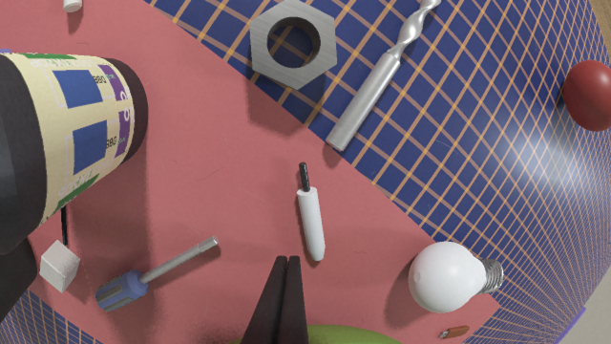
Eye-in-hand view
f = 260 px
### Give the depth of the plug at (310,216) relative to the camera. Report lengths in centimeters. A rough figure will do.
Approximately 12 centimeters.

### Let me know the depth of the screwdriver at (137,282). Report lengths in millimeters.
I'd say 119 millimeters.

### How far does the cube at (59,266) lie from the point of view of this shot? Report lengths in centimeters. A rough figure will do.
Looks like 10 centimeters.

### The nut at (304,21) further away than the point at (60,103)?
Yes.

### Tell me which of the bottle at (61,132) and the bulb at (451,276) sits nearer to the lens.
the bottle

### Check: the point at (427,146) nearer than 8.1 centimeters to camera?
No.

